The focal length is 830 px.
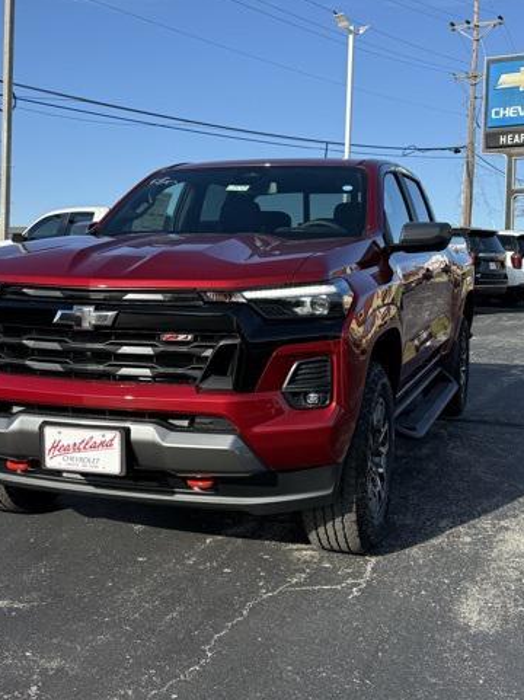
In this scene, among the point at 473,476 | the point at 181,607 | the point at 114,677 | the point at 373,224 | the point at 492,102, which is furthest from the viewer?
the point at 492,102

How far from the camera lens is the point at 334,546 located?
3768 millimetres

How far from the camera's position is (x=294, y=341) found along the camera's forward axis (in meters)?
3.17

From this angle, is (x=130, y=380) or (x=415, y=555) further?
(x=415, y=555)

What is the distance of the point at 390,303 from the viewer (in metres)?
4.05

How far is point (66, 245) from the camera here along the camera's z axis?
387 centimetres

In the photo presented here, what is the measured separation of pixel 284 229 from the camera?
4344 millimetres

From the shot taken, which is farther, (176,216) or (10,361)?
(176,216)

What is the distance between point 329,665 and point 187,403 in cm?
105

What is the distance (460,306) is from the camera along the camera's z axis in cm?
668

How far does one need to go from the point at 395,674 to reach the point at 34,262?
7.08 feet

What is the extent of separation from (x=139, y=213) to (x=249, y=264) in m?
1.73

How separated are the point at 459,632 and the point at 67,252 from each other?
7.38ft

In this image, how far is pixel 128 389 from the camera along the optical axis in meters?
3.20

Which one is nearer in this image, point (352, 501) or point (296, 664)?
point (296, 664)

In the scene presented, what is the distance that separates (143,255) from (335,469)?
1.20m

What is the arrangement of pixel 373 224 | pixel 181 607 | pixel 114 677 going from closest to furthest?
pixel 114 677 < pixel 181 607 < pixel 373 224

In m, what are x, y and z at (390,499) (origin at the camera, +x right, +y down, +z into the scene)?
(0.70, 0.81, 4.54)

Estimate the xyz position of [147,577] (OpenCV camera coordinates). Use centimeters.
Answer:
(-50, 98, 361)

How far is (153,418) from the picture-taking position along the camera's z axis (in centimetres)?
319

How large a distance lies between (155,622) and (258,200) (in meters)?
2.41

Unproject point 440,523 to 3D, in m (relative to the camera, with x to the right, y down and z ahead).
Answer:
(0.93, 0.90, 4.38)

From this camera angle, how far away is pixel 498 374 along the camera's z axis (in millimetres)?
9343
